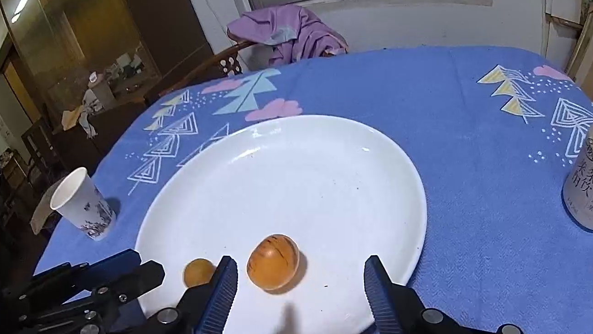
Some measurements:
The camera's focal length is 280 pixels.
- Cutting the print down the middle and keeping only the left piece, would you still have most of the brown fruit near (x=199, y=272)?
- Yes
- Suppose the image were accidentally flipped top-to-bottom. On which side of centre would the brown fruit near (x=199, y=272) then be, right or left?
- Left
